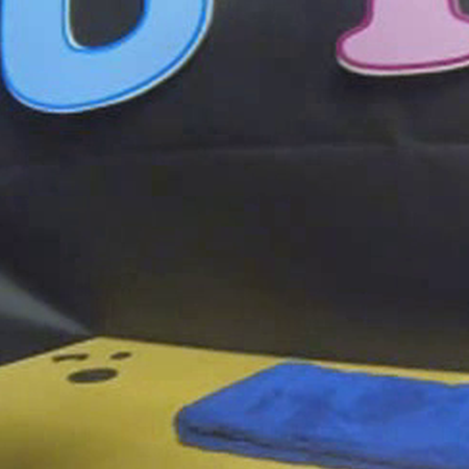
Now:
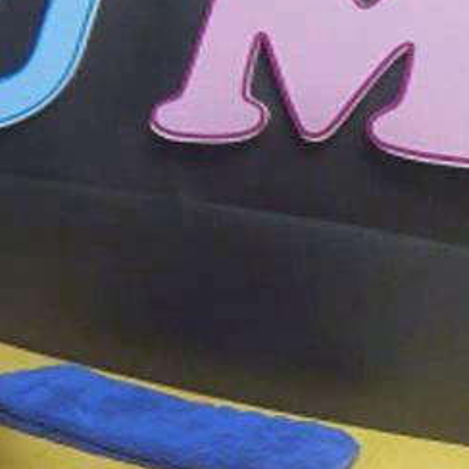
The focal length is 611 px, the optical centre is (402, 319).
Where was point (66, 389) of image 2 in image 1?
[309, 396]
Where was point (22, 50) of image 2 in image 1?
[129, 9]
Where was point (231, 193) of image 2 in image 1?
[467, 130]
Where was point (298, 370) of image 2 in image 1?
out of view
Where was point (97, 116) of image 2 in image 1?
[257, 65]
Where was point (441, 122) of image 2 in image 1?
out of view
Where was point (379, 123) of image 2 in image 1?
out of view
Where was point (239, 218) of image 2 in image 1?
out of view
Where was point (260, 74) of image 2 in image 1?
out of view
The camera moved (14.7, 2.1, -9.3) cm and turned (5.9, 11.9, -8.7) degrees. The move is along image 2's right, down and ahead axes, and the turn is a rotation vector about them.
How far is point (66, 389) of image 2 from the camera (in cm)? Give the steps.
Same point in image 1: (309, 396)
Lens distortion: too large to triangulate
Depth by eye: about 54.2 cm
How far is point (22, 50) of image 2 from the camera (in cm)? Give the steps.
Same point in image 1: (129, 9)
Lens distortion: too large to triangulate
Depth by eye: about 58.3 cm
